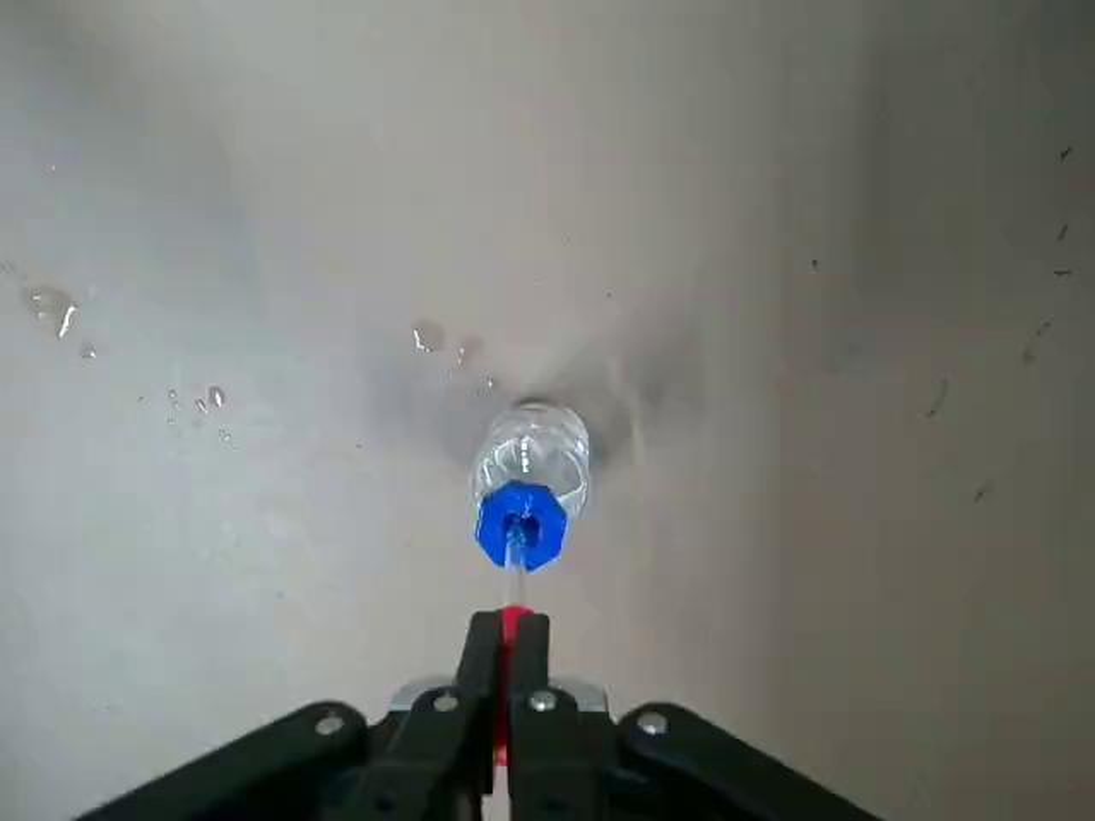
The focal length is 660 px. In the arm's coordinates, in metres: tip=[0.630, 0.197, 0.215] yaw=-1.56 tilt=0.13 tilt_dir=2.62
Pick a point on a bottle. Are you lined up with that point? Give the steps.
Bottle: at (531, 471)
Spot straight below the gripper: (546, 491)
Error right in the picture ≈ -0.008 m
Error up in the picture ≈ 0.001 m
Picture right, in the arm's axes = (cos(yaw), sin(yaw)) = (cos(-1.56), sin(-1.56)) = (0.011, -1.000)
Picture up, in the arm's axes = (-sin(yaw), cos(yaw)) = (1.000, 0.011)
Move = error right * picture right + error up * picture up = -0.008 * (0.011, -1.000) + 0.001 * (1.000, 0.011) = (0.001, 0.008) m
Target = tip + move = (0.630, 0.197) + (0.001, 0.008) = (0.631, 0.205) m
Distance to move = sqrt(0.001^2 + 0.008^2) = 0.008 m
Lined up (within 0.02 m)? 0.008 < 0.02, so yes
